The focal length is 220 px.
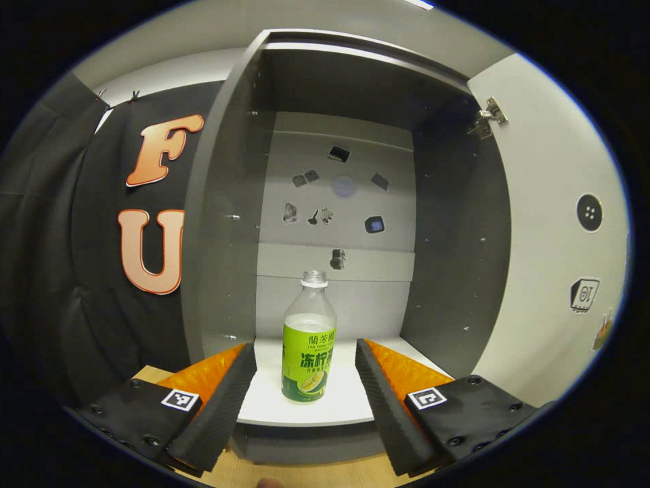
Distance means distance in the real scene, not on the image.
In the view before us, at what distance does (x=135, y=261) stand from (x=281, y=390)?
26.33 inches

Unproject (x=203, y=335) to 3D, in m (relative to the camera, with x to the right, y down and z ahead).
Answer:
(-0.101, 0.088, 0.146)

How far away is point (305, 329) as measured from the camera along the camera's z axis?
0.712ft

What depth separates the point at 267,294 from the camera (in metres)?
0.425

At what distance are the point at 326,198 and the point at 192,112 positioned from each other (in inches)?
27.00

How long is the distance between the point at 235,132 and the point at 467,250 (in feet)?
1.251

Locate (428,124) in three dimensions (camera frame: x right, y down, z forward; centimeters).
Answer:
(26.0, -32.7, 40.5)

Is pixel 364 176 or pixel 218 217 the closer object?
pixel 218 217

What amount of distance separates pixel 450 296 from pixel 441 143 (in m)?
0.349

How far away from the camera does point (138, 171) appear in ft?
1.685

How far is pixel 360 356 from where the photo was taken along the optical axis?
129 mm

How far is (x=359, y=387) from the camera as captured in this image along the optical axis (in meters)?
0.269

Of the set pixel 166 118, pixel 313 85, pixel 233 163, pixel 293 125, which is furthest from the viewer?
pixel 166 118

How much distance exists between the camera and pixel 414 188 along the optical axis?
48.6 centimetres

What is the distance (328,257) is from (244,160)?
0.900 ft

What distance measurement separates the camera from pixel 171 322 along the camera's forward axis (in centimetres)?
55.0

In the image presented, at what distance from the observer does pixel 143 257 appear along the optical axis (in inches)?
20.77

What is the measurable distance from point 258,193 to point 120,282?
0.706m

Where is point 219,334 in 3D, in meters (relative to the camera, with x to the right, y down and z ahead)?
(-0.108, 0.107, 0.186)

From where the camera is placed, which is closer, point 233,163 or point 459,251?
point 233,163

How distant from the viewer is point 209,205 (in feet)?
0.514

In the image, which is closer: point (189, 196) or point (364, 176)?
point (189, 196)

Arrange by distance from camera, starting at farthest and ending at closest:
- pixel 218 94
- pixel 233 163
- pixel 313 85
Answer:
1. pixel 313 85
2. pixel 233 163
3. pixel 218 94
